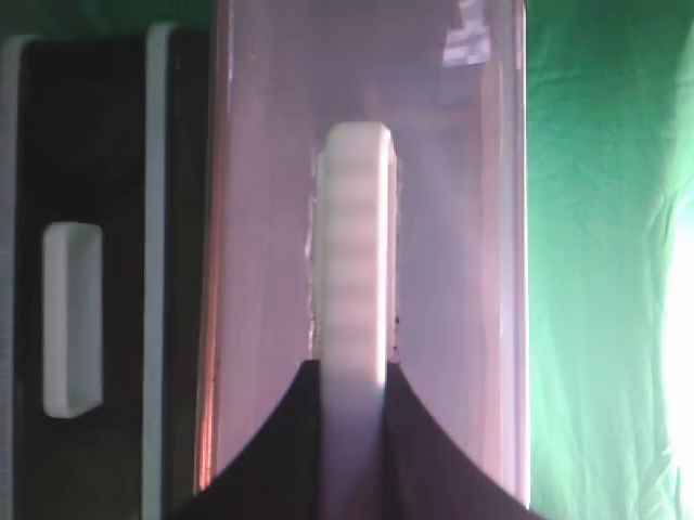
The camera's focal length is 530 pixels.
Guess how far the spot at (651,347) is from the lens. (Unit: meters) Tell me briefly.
The spot at (651,347) lies at roughly 0.438 meters from the camera.
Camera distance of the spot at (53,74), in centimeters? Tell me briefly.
The spot at (53,74) lies at roughly 38.4 centimeters from the camera.
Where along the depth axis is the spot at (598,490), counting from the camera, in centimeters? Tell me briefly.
In camera coordinates, the spot at (598,490) has a depth of 44.7 centimeters.
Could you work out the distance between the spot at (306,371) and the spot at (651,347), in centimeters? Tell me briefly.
The Euclidean distance from the spot at (306,371) to the spot at (651,347) measures 42.1 centimeters.
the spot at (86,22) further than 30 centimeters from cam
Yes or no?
yes
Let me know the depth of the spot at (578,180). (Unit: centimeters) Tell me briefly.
From the lens, the spot at (578,180) is about 45.5 centimeters away.
